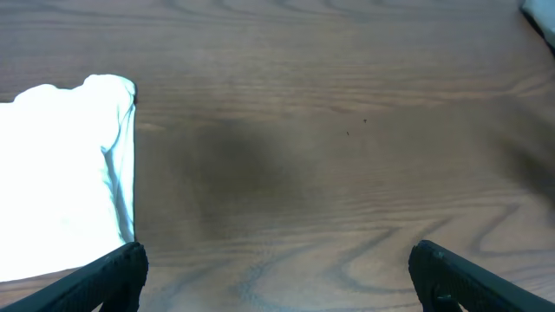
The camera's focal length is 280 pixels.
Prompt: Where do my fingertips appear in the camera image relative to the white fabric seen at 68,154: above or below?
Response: below

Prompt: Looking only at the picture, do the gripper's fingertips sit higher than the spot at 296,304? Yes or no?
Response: yes

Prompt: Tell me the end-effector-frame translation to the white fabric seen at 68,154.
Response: left: 0.237 metres, down: 0.064 metres, forward: 0.210 metres

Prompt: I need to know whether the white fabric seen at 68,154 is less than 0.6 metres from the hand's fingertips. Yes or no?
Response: yes

